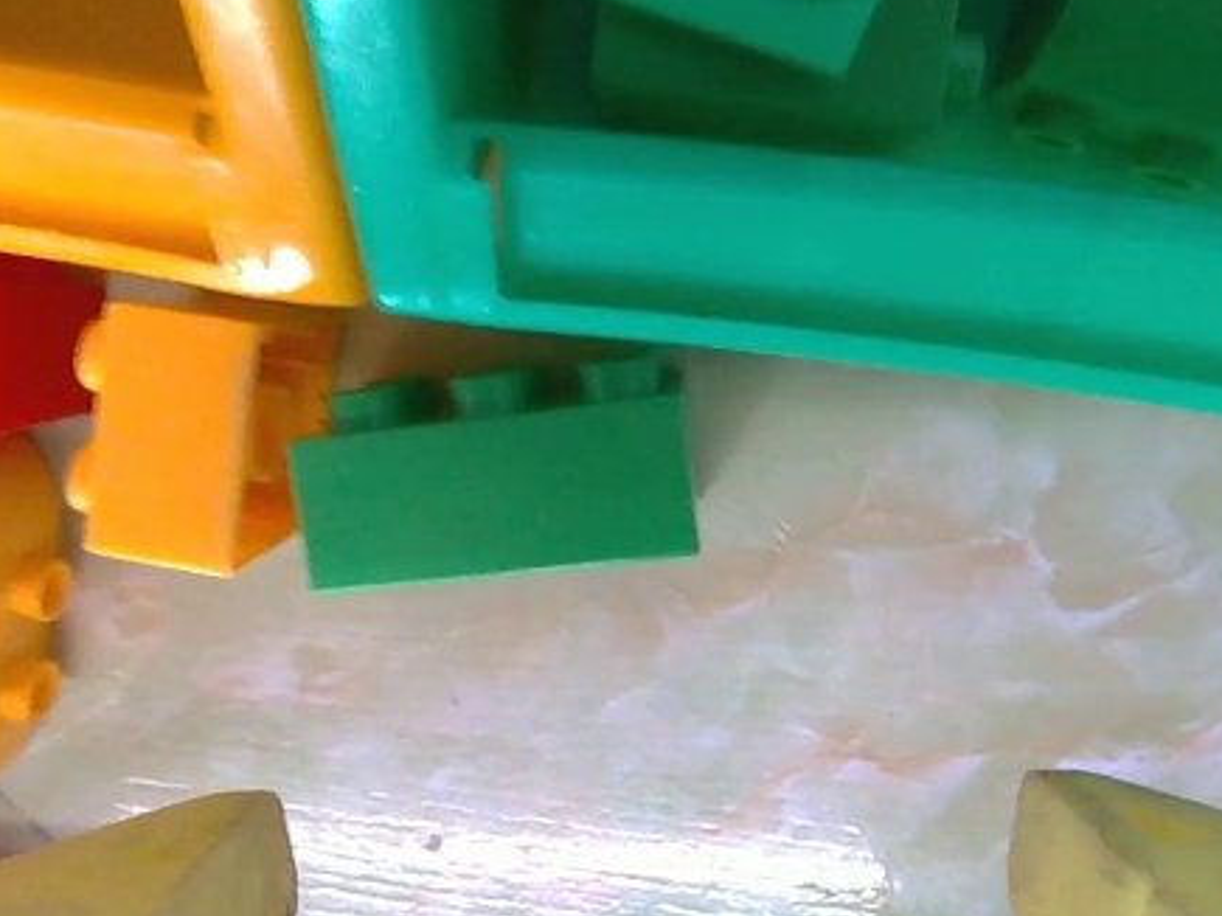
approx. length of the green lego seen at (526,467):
1.8 inches
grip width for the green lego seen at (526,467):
0.9 inches
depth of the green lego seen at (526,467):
5.1 inches
